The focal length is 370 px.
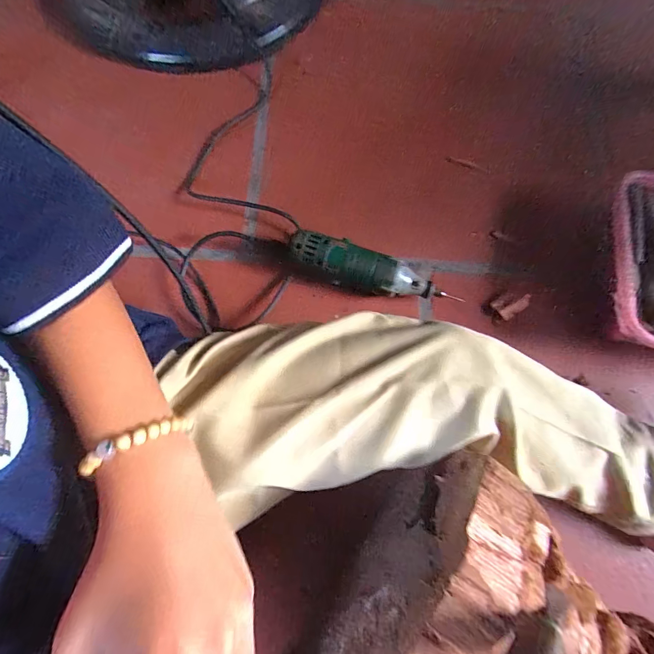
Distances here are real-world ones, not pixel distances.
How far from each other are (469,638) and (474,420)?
14.5 cm

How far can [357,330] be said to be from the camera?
33.0cm

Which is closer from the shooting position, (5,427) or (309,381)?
(5,427)

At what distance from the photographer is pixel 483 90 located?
1.593 feet

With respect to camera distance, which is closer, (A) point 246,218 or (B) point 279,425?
(B) point 279,425

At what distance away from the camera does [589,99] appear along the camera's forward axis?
22.34 inches

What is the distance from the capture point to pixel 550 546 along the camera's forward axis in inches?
10.82

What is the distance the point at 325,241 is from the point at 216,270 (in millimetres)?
174

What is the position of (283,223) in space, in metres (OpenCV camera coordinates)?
(-0.063, -0.148, 0.530)

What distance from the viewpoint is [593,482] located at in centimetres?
36.5

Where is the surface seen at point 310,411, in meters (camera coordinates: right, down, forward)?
(-0.013, 0.067, 0.293)

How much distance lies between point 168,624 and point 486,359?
0.269 metres

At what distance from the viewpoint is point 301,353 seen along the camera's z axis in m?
0.307

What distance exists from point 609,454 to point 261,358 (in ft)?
1.158

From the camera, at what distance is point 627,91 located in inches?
21.68

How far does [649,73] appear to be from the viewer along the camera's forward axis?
525 millimetres

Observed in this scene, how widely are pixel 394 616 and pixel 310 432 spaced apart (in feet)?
0.449

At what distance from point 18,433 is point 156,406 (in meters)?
0.058

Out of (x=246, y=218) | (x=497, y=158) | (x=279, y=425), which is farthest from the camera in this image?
(x=497, y=158)

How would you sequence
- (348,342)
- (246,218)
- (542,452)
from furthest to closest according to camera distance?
1. (246,218)
2. (542,452)
3. (348,342)

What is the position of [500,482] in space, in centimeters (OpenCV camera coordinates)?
(13.2, 11.9, 28.2)

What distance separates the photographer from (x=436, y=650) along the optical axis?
0.727 feet

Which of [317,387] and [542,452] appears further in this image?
[542,452]
